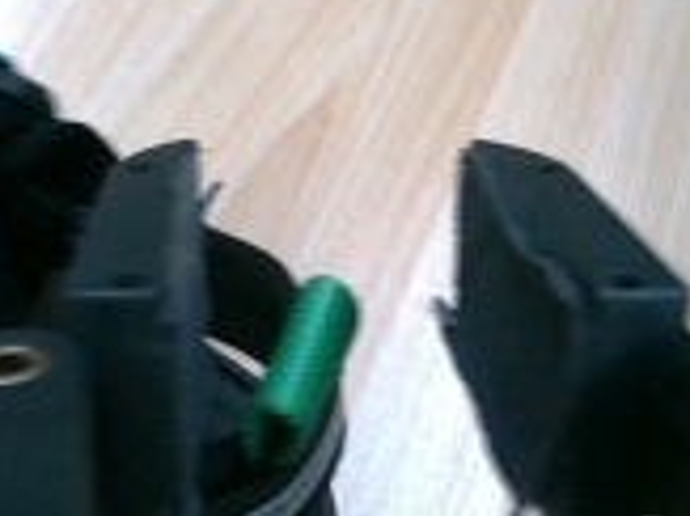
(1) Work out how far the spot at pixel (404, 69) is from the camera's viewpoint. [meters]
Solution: 0.252 metres.
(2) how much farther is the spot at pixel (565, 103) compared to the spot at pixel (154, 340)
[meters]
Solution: 0.184 metres.
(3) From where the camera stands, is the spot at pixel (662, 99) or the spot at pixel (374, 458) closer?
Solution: The spot at pixel (374, 458).
